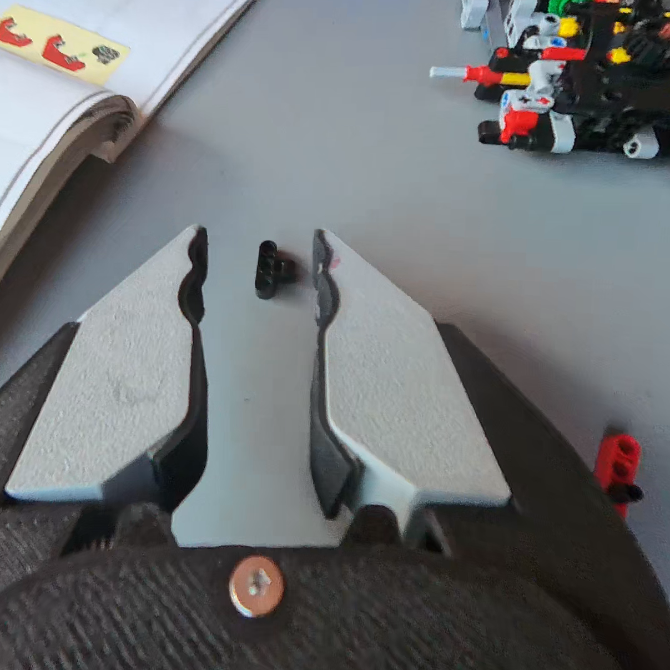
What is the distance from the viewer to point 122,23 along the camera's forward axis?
0.688 feet

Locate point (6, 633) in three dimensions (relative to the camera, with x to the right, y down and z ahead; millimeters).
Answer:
(-34, 30, 46)

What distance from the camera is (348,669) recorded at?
50 millimetres

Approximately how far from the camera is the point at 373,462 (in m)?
0.072

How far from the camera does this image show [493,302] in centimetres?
18.8

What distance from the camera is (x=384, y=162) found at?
20.4cm

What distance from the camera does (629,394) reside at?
18.2cm

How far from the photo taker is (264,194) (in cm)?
19.2

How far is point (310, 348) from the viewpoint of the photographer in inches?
6.78

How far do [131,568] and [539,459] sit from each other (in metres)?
0.059

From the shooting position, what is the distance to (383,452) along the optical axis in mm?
74

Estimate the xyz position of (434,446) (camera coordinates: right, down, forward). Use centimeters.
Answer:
(1.4, 1.6, 7.6)

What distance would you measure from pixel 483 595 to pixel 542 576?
1.1 centimetres

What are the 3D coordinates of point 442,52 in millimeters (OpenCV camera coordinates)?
(55, -152, 232)
